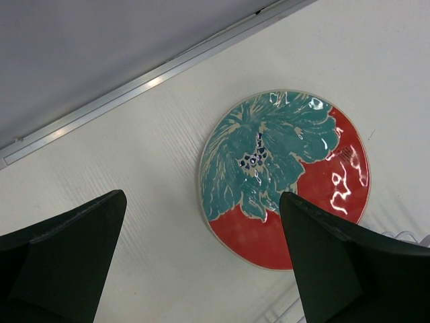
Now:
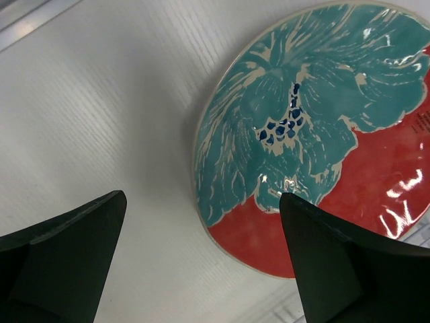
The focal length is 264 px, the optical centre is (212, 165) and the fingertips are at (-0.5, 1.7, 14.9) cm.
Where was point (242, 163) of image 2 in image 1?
[230, 181]
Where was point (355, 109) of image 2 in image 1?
[298, 148]
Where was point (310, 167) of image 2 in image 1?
[275, 185]
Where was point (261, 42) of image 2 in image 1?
[236, 109]
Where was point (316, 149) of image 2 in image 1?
[278, 173]
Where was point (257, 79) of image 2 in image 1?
[236, 129]
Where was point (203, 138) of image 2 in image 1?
[206, 161]
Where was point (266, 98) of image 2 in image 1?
[242, 140]
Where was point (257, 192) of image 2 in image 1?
[242, 202]
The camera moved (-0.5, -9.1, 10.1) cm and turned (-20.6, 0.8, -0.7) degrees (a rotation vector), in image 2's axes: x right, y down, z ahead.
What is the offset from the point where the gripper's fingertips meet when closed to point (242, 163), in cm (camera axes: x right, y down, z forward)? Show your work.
Match in image 1: (230, 181)
Lens distortion: small
With the camera's turn undone = (230, 181) rotated by (20.6, -0.8, 0.7) degrees = (227, 84)
Shift in y = 84 − 163 = -79 px
Pixels from centre = 84 − 165 = -81 px
Depth = (focal length × move down − pixels from centre × move ahead) ÷ shift = (264 × (-9.1) − (-81) × 10.1) ÷ (-79) = (-2402.4 − (-818.1)) ÷ (-79) = -1584.3 ÷ (-79) = 20.1 cm
Right of the camera = (x − centre x) × depth ÷ focal length = (242 − 212) × 20.1 ÷ 264 = 2.3 cm
Down from the camera = (y − centre y) × depth ÷ focal length = (163 − 165) × 20.1 ÷ 264 = -0.2 cm
Offset = (right, down, depth) − fingertips = (2.3, -0.2, 20.1) − (-0.5, 1.7, 14.9) = (2.8, -1.9, 5.2) cm
Between the fingers? no
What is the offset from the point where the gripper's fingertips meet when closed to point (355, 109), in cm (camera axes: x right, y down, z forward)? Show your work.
Match in image 1: (298, 148)
Lens distortion: small
With the camera's turn undone = (298, 148) rotated by (20.6, -0.8, 0.7) degrees = (303, 47)
Shift in y = 47 − 109 = -62 px
Pixels from centre = 47 − 165 = -118 px
Depth = (focal length × move down − pixels from centre × move ahead) ÷ shift = (264 × (-9.1) − (-118) × 10.1) ÷ (-62) = (-2402.4 − (-1191.8)) ÷ (-62) = -1210.6 ÷ (-62) = 19.5 cm
Right of the camera ≈ 10.7 cm
Down from the camera ≈ -4.2 cm
Offset = (right, down, depth) − fingertips = (10.7, -4.2, 19.5) − (-0.5, 1.7, 14.9) = (11.2, -5.9, 4.6) cm
Between the fingers? no
